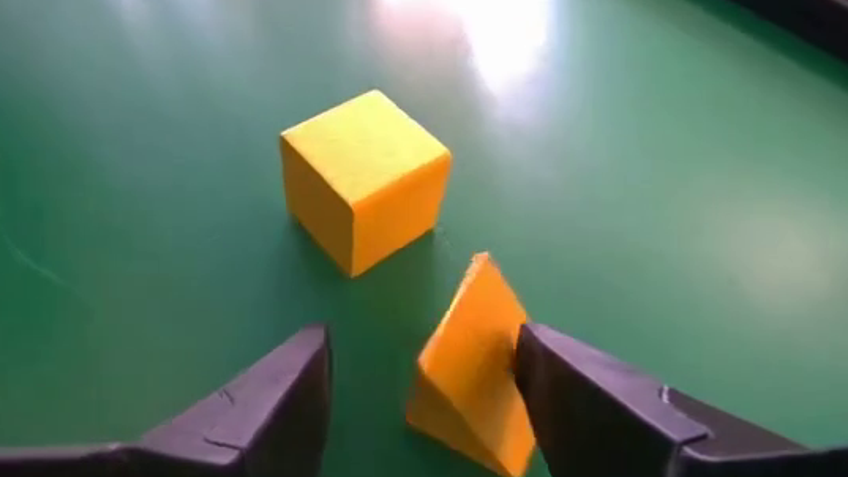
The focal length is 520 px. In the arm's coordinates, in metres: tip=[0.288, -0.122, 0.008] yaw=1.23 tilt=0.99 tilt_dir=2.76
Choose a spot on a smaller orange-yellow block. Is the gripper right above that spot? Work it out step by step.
Smaller orange-yellow block: pixel (471, 364)
Going straight down, the gripper lands at: (436, 344)
Error right in the picture ≈ 0.007 m
Error up in the picture ≈ -0.005 m
Picture right, in the arm's axes = (cos(yaw), sin(yaw)) = (cos(1.23), sin(1.23)) = (0.334, 0.942)
Picture up, in the arm's axes = (-sin(yaw), cos(yaw)) = (-0.942, 0.334)
Move = error right × picture right + error up × picture up = 0.007 × (0.334, 0.942) + (-0.005) × (-0.942, 0.334) = (0.007, 0.005) m
Target = tip + move = (0.288, -0.122) + (0.007, 0.005) = (0.295, -0.117) m
Distance to move = √(0.007² + 0.005²) = 0.009 m
Lined up (within 0.02 m)? 0.009 < 0.02, so yes
